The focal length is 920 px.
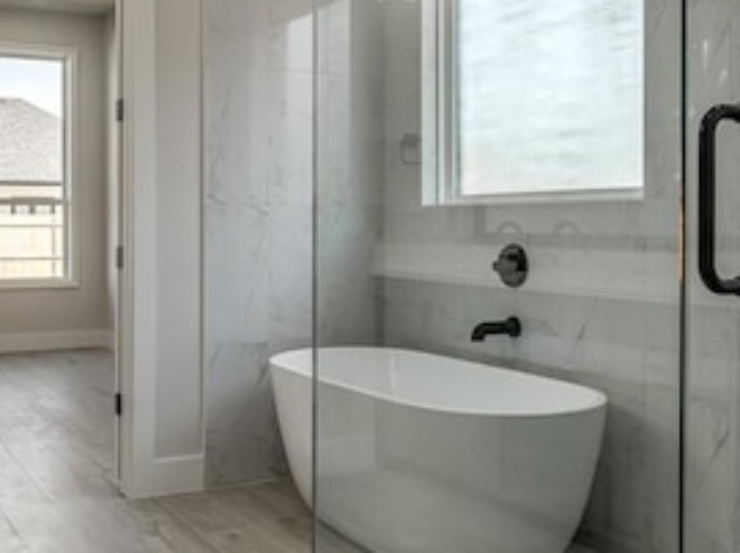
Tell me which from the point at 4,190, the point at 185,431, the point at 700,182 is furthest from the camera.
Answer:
the point at 4,190

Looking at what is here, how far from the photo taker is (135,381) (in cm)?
351

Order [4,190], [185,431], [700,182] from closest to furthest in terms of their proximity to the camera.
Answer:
1. [700,182]
2. [185,431]
3. [4,190]

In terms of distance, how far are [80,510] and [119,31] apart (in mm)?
1847

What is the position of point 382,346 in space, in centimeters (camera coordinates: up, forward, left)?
(-18, 234, -2)

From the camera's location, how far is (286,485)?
377 cm

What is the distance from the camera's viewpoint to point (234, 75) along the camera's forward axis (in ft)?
12.1

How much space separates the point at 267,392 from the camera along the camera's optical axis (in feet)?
12.4

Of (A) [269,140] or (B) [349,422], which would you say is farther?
(A) [269,140]

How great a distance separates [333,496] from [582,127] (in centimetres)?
117

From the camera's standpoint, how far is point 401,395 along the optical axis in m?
2.30

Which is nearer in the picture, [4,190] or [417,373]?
[417,373]

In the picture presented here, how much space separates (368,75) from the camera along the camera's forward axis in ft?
8.00

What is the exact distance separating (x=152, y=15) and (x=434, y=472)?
216 centimetres

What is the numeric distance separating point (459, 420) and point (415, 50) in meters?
0.96

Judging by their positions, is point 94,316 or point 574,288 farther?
point 94,316

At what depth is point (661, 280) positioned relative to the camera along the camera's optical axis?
2.50 metres

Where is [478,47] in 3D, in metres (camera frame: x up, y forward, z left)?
(0.62, 2.56, -0.28)

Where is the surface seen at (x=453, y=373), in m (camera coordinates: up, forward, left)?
(-0.24, 2.36, -0.20)

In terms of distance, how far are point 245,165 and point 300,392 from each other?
1.11 metres

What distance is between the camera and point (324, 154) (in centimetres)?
249

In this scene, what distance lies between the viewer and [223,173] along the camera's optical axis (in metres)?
3.67

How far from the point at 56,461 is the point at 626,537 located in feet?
8.62
